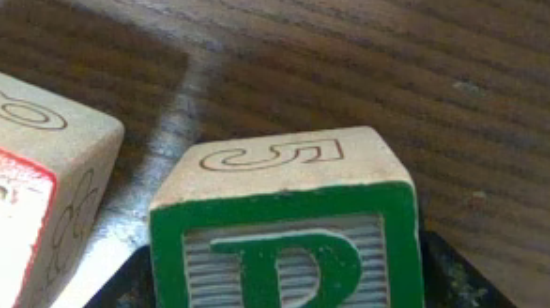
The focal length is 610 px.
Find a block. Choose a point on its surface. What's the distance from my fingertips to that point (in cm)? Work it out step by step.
Where the fingertips would meet: pixel (273, 296), depth ≈ 9.5 cm
Block: pixel (284, 224), depth ≈ 6.7 cm
Ahead = object depth - fingertip depth = 6.7 - 9.5 = -2.8 cm
Right of the fingertips ≈ 0.1 cm
Down from the fingertips ≈ -1.8 cm
Straight-line distance = √(ahead² + right² + down²) = √((-2.8)² + 0.1² + (-1.8)²) = 3.3 cm
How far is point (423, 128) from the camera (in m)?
0.096
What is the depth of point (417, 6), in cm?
9.5
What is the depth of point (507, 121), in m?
0.096
